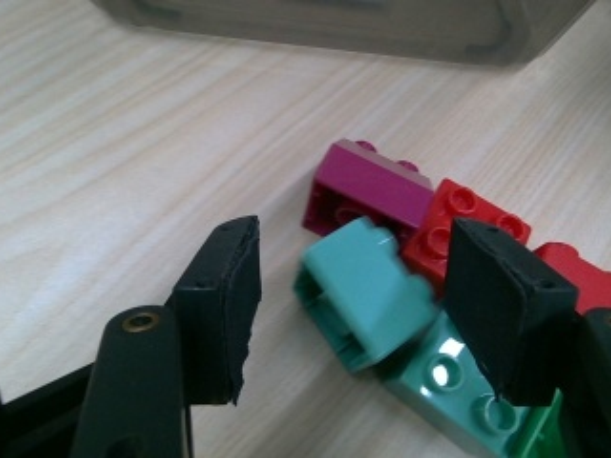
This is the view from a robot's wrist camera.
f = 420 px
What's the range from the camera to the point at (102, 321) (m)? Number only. 0.122
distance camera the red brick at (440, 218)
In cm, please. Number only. 12.4
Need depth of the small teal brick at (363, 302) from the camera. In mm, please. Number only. 94
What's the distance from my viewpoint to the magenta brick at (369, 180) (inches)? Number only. 4.5
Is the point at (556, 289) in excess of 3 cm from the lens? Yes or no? yes
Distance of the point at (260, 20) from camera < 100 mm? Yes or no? no
